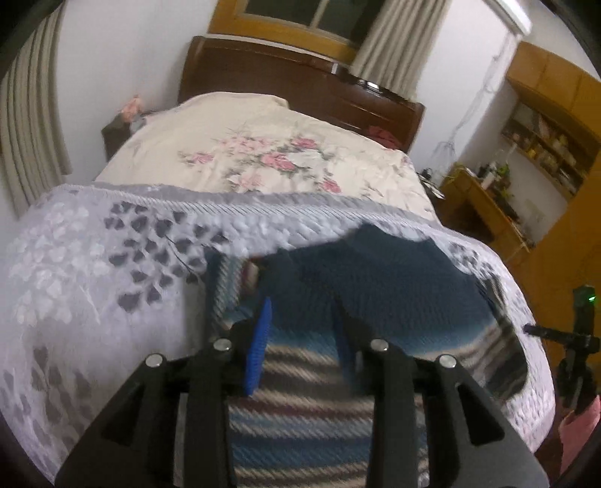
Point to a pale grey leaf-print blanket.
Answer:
[83, 270]

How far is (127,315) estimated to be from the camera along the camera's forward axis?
0.583 ft

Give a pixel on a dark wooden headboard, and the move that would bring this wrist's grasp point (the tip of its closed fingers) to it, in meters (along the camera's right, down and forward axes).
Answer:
(293, 79), offset (-0.062, -1.175, 1.137)

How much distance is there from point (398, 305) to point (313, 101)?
158.8 cm

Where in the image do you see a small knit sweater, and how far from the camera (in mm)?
(376, 285), 241 mm

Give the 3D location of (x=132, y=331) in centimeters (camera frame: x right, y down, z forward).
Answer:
(-16.8, 8.4, 17.0)

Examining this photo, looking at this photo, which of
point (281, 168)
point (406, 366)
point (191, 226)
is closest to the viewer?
point (406, 366)

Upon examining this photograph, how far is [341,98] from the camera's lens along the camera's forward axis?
1390mm

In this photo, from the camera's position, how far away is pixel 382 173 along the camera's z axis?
47.63 inches

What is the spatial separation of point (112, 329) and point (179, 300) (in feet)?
0.288

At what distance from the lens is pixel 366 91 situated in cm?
135.9

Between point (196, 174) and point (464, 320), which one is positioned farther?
point (196, 174)

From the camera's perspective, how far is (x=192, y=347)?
0.636ft

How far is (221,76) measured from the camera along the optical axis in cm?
116.4

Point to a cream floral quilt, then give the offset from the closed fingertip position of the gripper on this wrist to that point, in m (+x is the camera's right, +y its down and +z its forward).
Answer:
[263,158], offset (-0.158, -0.393, 0.746)

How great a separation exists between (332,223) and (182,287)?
0.219 m

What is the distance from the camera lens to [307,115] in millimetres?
1441

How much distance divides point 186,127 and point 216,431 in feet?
3.714

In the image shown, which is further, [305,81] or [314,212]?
[305,81]

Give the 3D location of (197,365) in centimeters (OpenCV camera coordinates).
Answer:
(-3.6, 4.1, 6.5)

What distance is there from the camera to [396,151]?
151.0 cm
